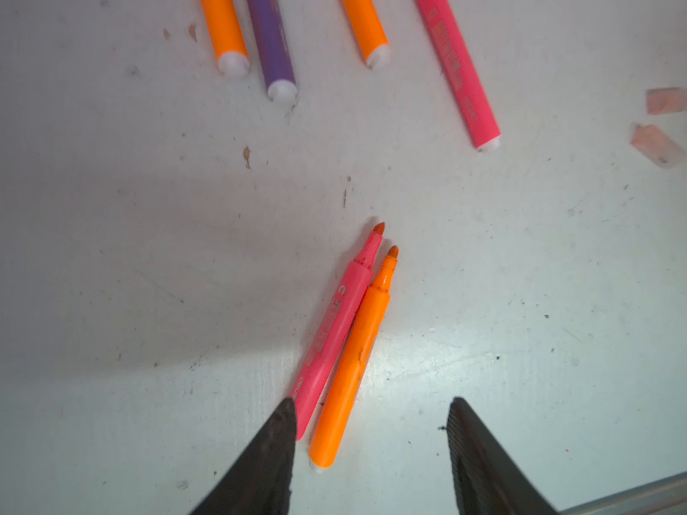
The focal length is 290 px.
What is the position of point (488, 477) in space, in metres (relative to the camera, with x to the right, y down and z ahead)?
(0.033, 0.047, 0.064)

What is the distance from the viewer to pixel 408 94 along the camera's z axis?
17.1 centimetres

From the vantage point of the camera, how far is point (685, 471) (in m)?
0.211

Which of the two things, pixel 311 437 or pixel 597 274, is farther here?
pixel 597 274

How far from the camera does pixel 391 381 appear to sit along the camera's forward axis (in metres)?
0.175

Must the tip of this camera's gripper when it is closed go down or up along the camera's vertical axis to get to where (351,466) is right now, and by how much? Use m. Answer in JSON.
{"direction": "down", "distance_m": 0.067}

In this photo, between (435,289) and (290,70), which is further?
(435,289)

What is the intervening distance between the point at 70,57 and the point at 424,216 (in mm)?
193

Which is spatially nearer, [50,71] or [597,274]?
[50,71]

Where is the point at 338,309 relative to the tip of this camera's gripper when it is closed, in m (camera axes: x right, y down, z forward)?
(-0.011, -0.023, 0.064)

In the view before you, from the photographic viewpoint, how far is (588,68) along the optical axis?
7.42 inches

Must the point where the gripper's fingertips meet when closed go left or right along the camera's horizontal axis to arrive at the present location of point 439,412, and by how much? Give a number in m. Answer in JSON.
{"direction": "right", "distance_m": 0.053}

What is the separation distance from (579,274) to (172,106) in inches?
10.74

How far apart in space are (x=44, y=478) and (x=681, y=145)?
0.453 m

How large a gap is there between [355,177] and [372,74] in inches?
2.29

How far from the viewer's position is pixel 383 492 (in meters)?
0.177

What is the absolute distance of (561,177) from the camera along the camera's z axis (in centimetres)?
18.8

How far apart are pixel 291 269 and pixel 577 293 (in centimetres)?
20.0

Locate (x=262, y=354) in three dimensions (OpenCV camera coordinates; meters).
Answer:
(-0.043, 0.050, 0.165)

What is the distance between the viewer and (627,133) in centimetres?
19.5

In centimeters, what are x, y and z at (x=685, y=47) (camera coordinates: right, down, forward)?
(27.3, -15.7, 20.0)

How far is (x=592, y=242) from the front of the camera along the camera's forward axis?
193 mm

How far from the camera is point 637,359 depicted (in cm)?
20.1

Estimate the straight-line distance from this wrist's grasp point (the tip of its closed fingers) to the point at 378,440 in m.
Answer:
0.098

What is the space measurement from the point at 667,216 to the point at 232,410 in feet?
1.100
